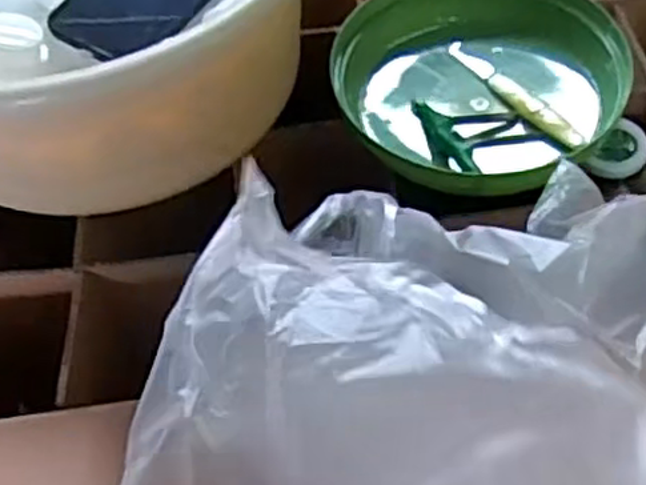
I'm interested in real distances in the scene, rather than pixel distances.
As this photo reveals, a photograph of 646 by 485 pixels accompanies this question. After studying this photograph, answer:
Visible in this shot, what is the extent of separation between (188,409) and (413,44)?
20.51 inches

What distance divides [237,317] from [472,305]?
6.8 centimetres

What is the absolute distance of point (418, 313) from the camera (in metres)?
0.231

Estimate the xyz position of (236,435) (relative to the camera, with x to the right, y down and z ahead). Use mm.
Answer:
(-24, 54, 249)

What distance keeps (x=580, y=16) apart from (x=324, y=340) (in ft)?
1.765

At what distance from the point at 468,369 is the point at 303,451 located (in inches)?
2.15

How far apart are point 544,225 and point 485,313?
259 millimetres

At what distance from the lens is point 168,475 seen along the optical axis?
252mm

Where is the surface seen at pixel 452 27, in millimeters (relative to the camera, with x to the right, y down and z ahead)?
(107, -177, 709)

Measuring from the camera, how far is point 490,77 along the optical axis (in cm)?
69.2

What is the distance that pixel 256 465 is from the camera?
245 mm

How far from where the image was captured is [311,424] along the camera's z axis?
0.236 m

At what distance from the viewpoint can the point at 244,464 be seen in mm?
246

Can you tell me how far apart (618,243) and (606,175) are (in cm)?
18.8

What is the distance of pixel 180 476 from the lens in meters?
0.251

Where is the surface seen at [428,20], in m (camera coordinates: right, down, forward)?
(0.086, -0.179, 0.699)

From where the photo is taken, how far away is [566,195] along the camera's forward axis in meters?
0.485

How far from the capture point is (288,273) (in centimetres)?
25.6
